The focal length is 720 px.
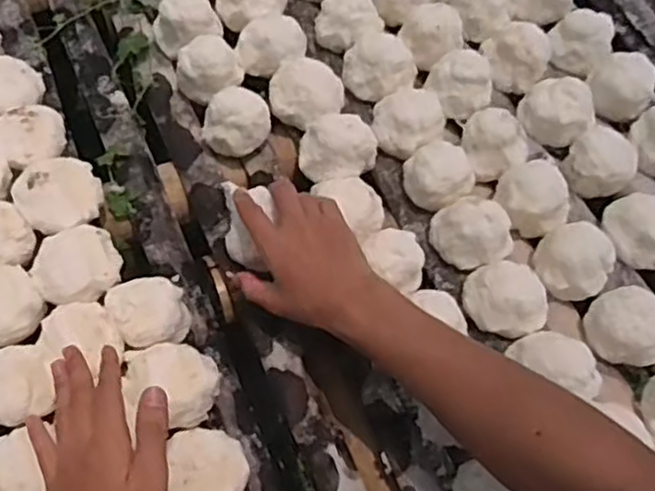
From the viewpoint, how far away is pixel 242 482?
556 mm

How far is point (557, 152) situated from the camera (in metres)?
0.778

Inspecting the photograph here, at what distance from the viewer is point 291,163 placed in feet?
2.506

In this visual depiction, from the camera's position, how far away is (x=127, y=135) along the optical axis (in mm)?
750

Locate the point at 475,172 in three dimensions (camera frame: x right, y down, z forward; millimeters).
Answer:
(145, -72, 736)

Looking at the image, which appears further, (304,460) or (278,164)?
(278,164)

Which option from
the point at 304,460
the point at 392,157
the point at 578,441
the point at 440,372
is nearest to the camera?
the point at 578,441

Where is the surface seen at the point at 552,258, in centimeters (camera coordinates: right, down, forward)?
(20.0, 1.2, 66.8)

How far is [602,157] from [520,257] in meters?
0.123

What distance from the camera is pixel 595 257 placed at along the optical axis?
2.165 ft

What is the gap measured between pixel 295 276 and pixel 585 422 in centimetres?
23.9

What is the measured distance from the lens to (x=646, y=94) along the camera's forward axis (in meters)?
0.776

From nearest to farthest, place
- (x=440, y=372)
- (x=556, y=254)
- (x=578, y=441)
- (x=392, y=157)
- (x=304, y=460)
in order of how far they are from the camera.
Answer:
(x=578, y=441), (x=440, y=372), (x=304, y=460), (x=556, y=254), (x=392, y=157)

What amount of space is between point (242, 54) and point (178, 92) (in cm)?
8.1

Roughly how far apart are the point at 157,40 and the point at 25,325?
0.363 meters

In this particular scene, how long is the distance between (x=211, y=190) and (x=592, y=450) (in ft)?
1.420

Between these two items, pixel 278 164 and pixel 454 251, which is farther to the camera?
pixel 278 164

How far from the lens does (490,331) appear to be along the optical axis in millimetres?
655

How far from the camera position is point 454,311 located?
64.2 centimetres

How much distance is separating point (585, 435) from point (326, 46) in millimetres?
518

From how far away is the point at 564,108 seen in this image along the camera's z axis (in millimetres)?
748

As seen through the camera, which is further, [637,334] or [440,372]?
[637,334]

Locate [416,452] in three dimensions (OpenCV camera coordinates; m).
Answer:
(0.076, 0.179, 0.624)
